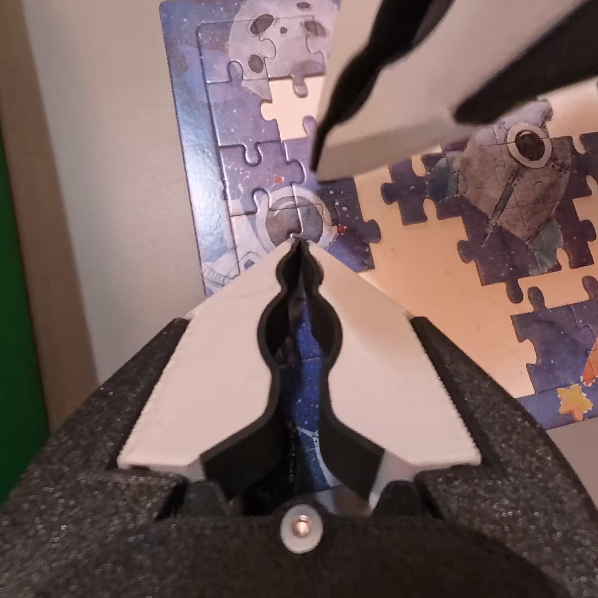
Question: How long would a straight line from the spot at (255, 154) to the spot at (113, 459) be (cm)? Roughly is fine. Spell it out.
Answer: Thirteen centimetres

Question: I want to know how far the spot at (364, 537) is from the camera. Measure in cm. Roughly is fine. Spell it out.
Answer: Five centimetres

Question: Give the depth of the spot at (255, 154) relative to the camera. Measure in cm. Roughly is fine. Spell it out.
Answer: Sixteen centimetres

Question: Please verify whether the lens is less than 10 centimetres from the spot at (551, 336). Write 1 for yes and 0 for no.
Answer: 0

